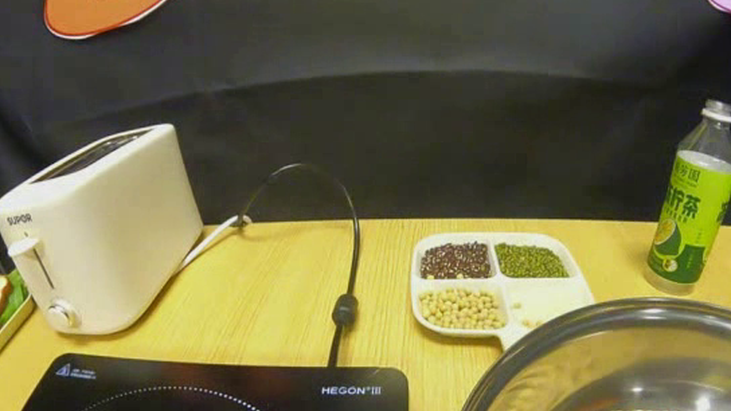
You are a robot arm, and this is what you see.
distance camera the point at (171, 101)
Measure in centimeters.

54.9 cm

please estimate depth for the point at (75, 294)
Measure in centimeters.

30.0 cm

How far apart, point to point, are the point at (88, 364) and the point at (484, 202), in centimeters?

51.1 cm

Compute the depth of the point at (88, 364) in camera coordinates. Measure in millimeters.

231 mm

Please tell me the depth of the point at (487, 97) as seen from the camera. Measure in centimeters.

52.2 cm

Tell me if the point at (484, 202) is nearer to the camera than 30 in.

Yes

